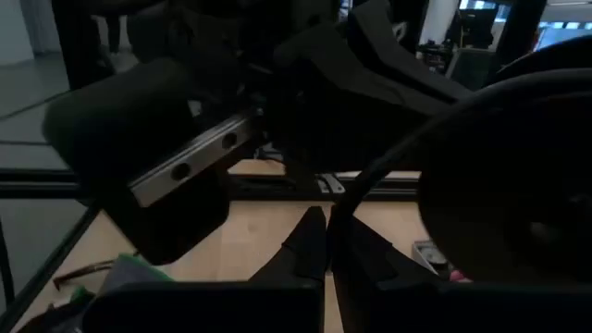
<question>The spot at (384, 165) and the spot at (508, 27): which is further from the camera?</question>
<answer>the spot at (508, 27)</answer>
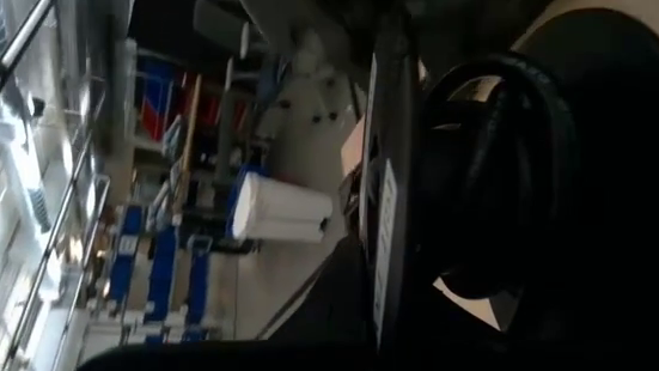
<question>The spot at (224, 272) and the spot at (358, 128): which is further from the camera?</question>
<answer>the spot at (224, 272)</answer>
